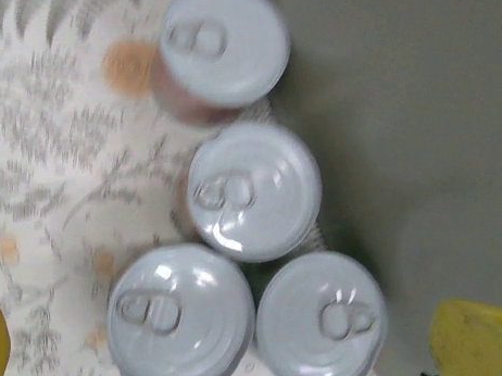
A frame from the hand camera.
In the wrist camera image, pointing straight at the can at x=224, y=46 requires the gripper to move up.
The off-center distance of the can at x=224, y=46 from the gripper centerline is 0.6 cm right.
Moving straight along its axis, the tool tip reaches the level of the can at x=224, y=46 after 17.6 cm.
